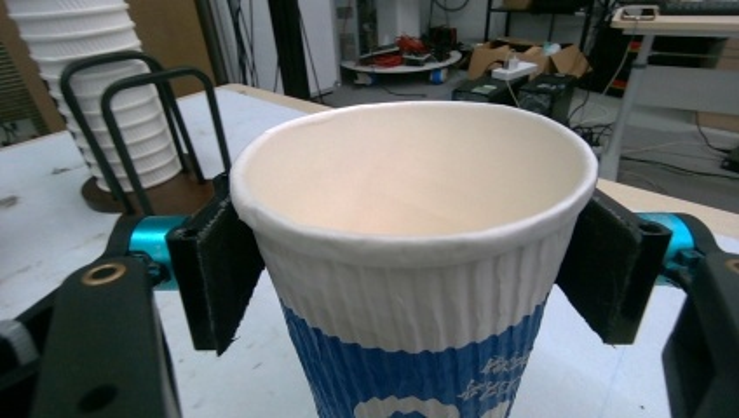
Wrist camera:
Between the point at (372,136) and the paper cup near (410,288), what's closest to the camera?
the paper cup near (410,288)
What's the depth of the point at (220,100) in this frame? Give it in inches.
about 24.3 inches
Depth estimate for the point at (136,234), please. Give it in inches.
about 3.2 inches
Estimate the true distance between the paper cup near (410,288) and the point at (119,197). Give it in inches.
about 13.0 inches
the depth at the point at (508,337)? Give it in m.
about 0.071 meters
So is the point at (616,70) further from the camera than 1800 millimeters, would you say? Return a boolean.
true
